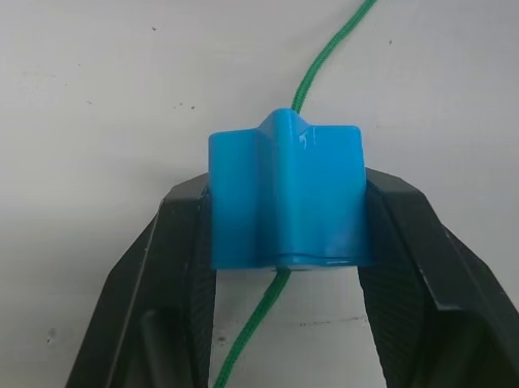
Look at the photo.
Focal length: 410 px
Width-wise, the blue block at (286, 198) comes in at 3.2 cm.
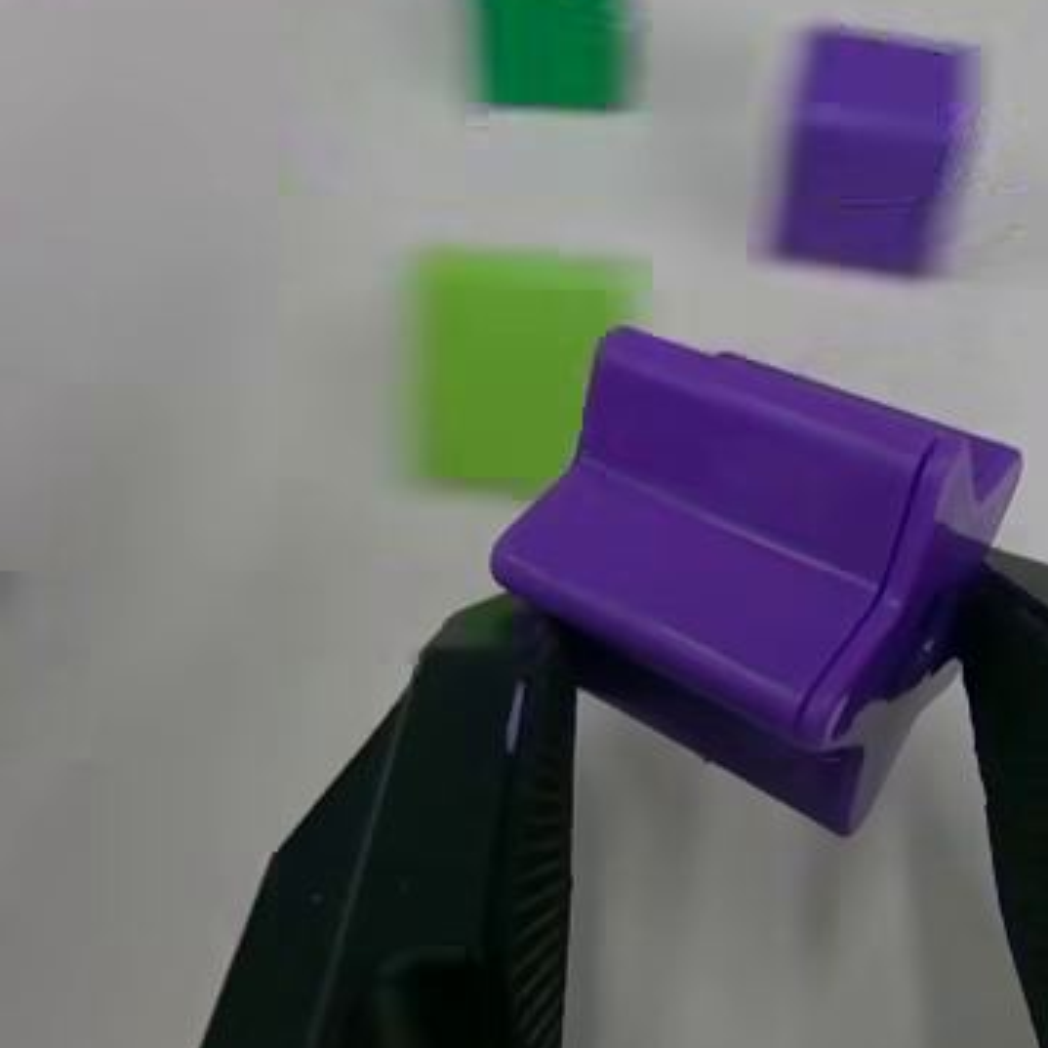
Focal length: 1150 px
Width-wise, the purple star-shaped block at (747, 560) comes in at 3.5 cm.
